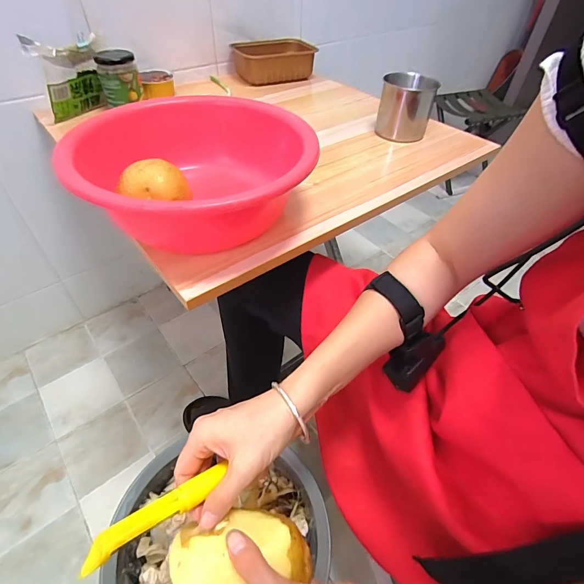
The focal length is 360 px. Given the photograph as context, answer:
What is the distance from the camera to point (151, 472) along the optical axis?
0.489m

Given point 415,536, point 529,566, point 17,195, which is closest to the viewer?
point 529,566

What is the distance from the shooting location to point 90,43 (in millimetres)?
611

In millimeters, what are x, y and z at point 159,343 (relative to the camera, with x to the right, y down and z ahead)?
(-371, 144, 999)

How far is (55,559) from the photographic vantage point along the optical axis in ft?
2.148

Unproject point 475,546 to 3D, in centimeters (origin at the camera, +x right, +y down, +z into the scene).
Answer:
(15.8, 21.8, 30.7)

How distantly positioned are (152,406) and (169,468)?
0.386m

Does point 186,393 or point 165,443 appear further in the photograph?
point 186,393

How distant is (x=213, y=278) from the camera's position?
37.6cm

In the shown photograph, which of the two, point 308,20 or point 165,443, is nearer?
point 165,443

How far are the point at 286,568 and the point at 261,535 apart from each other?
0.089 feet

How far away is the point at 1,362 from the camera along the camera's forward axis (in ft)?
3.056

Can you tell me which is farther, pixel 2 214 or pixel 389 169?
pixel 2 214

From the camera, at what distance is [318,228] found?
447mm

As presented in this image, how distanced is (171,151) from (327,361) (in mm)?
381

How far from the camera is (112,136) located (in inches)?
17.51

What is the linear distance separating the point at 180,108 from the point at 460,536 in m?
0.586

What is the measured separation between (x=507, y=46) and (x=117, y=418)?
7.230 ft

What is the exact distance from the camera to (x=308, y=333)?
48.9cm

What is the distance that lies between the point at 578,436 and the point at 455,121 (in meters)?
1.356

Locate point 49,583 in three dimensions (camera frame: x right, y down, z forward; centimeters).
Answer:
(-42.8, 51.5, 63.1)

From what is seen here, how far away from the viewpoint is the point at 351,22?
1253mm

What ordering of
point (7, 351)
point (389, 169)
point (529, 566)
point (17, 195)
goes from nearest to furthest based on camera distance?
1. point (529, 566)
2. point (389, 169)
3. point (17, 195)
4. point (7, 351)
